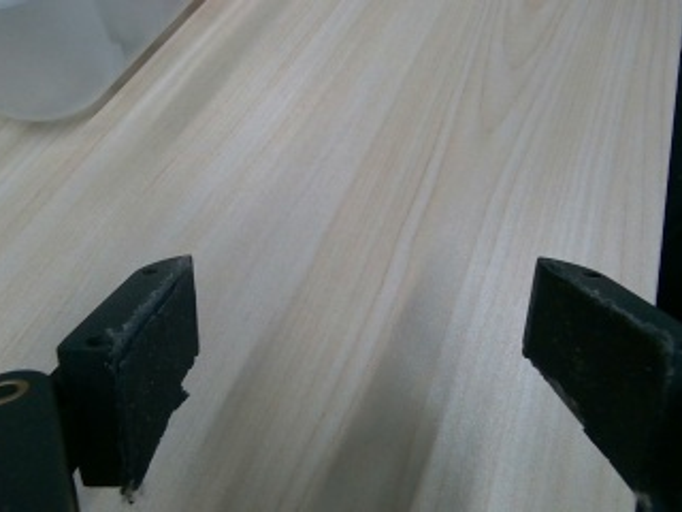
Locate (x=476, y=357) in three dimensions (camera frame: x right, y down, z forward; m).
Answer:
(0.039, 0.029, 0.135)

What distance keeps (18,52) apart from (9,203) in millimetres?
45

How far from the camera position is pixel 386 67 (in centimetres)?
18.4

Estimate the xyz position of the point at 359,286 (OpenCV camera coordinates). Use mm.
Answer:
(5, 9, 140)

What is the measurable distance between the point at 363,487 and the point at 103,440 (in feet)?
0.231

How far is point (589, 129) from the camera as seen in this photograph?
7.21 inches

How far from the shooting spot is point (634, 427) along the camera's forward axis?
0.231ft

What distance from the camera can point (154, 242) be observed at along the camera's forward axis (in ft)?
0.450

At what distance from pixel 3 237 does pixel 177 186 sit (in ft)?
0.173

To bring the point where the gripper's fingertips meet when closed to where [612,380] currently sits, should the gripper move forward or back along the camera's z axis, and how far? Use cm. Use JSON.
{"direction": "back", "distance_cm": 3.8}

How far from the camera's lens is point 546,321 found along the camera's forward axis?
9.1 centimetres

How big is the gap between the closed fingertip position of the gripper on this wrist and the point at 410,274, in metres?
0.035

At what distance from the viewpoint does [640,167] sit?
178 mm

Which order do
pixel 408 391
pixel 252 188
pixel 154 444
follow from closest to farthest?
pixel 154 444
pixel 408 391
pixel 252 188

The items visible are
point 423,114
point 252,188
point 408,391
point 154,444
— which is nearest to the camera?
point 154,444

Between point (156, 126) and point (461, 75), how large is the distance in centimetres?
12.0

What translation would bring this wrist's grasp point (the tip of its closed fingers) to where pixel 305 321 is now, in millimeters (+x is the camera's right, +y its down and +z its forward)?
(-16, 12, 20)

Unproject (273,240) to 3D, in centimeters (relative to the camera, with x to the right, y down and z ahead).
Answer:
(-2.1, -0.5, 14.3)

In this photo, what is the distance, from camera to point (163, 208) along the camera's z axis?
143 millimetres

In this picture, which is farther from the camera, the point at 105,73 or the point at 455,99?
the point at 455,99

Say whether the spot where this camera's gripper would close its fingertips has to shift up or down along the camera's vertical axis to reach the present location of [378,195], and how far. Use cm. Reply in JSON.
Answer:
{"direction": "up", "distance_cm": 2.7}

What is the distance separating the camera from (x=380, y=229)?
15.0cm

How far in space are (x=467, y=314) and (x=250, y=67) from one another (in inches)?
4.73

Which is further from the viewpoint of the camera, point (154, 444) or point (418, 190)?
point (418, 190)

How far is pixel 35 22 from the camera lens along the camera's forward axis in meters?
0.113

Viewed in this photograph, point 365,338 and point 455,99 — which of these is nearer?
point 365,338

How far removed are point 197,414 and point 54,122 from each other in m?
0.111
